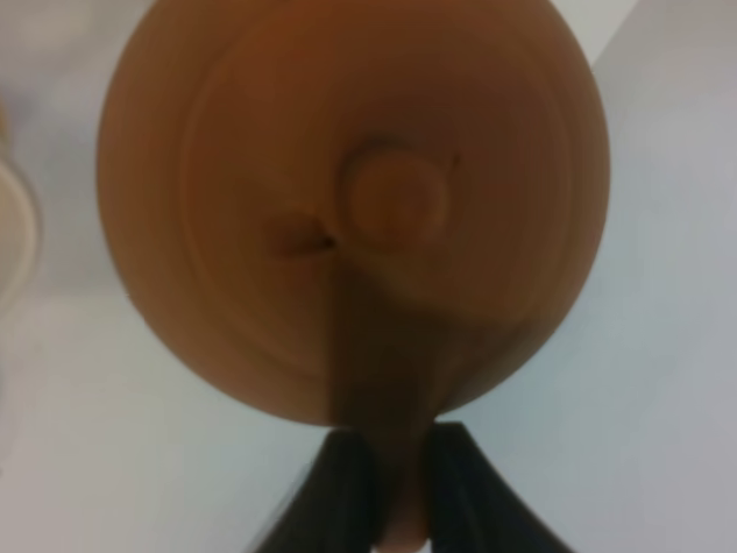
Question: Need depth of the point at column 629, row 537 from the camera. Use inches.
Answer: 16.6 in.

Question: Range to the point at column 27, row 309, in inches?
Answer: 8.7 in.

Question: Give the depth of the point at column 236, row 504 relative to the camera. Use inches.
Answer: 15.5 in.

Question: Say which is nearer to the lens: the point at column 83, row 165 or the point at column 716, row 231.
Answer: The point at column 83, row 165.

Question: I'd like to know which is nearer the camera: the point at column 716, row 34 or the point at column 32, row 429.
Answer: The point at column 32, row 429.

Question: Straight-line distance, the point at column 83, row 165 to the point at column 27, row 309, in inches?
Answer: 2.0 in.

